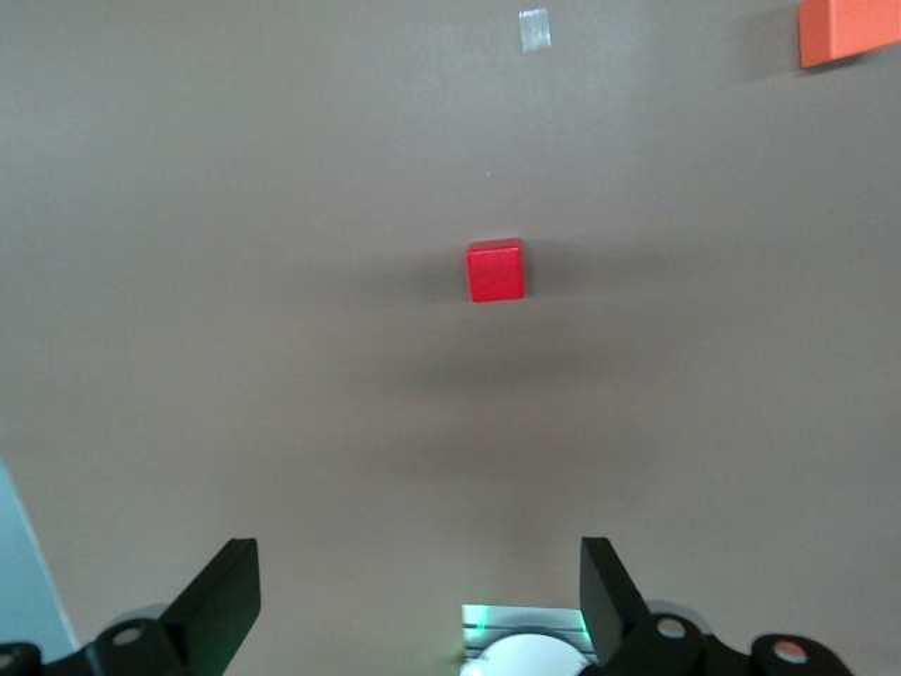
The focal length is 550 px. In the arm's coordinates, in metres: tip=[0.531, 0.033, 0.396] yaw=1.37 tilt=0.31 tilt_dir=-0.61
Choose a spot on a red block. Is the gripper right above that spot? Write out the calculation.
Red block: pixel (496, 268)
Going straight down, the gripper lands at: (490, 270)
Offset right in the picture ≈ 0.005 m
Offset up in the picture ≈ 0.002 m
Picture right, in the arm's axes = (cos(yaw), sin(yaw)) = (cos(1.37), sin(1.37)) = (0.199, 0.980)
Picture up, in the arm's axes = (-sin(yaw), cos(yaw)) = (-0.980, 0.199)
Move = offset right × picture right + offset up × picture up = 0.005 × (0.199, 0.980) + 0.002 × (-0.980, 0.199) = (-0.001, 0.005) m
Goal = tip + move = (0.531, 0.033) + (-0.001, 0.005) = (0.530, 0.038) m
Distance to move = √((-0.001)² + 0.005²) = 0.005 m
Lined up (within 0.02 m)? 0.005 < 0.02, so yes
